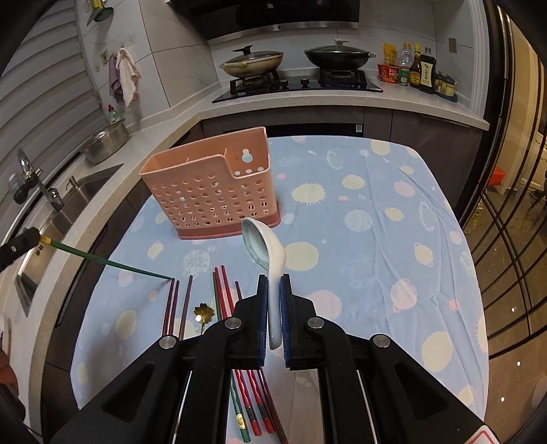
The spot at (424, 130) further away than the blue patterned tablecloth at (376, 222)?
yes
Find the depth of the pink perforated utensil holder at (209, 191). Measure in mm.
275 mm
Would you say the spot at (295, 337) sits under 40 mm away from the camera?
no
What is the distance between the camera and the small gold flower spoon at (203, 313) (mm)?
252 mm
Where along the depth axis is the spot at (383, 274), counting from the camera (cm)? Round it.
25 cm
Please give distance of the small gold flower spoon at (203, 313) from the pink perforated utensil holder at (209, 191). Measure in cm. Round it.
16 cm
